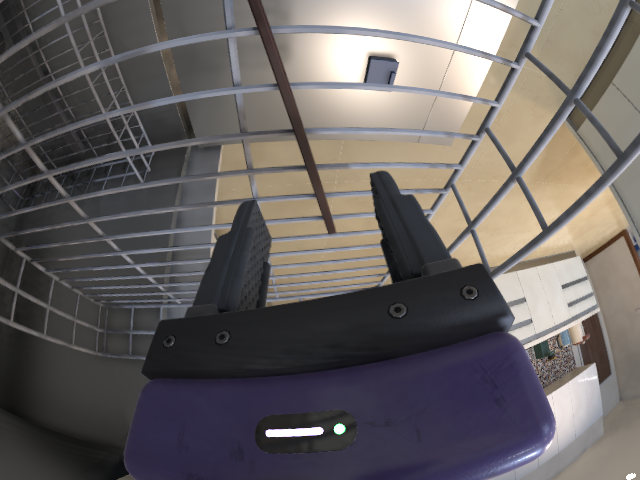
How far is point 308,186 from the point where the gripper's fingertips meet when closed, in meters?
0.921

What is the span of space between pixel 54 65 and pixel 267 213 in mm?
954

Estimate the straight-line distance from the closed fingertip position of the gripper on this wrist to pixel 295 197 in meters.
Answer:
0.050

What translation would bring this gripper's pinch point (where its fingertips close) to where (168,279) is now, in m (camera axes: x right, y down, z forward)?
(-0.269, 0.088, 0.296)

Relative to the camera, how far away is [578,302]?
2191 millimetres

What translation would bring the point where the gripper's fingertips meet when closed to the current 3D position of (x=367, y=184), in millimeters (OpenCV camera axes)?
(189, -202, 934)

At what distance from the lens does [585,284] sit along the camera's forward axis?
230.4cm

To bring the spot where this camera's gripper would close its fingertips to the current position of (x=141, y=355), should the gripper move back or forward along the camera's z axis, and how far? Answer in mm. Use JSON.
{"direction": "forward", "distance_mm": 189}

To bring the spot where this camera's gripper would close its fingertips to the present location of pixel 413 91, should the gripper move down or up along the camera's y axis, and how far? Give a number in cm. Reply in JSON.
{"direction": "up", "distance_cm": 6.0}

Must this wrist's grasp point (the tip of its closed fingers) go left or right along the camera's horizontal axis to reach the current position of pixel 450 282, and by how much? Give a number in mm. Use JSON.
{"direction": "right", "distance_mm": 33}

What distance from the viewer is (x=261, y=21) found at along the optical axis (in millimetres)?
84

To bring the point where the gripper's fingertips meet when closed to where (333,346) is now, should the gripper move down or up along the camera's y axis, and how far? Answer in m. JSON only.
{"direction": "down", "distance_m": 0.040}

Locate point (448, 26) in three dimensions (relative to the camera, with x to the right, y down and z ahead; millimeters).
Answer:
(244, -405, 386)

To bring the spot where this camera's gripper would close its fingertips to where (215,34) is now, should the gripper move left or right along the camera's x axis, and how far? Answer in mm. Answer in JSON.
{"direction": "left", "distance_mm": 42}

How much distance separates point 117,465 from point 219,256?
367 millimetres

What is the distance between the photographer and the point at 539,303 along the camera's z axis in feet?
7.122

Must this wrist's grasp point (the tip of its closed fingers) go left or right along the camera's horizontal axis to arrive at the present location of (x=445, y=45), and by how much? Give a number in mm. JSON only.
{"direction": "right", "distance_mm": 62}

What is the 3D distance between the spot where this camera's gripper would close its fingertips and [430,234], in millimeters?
74

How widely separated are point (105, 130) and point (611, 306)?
5.595 meters

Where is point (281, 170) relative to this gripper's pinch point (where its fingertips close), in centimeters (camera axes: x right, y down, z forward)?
(-2.3, -2.6, 1.9)
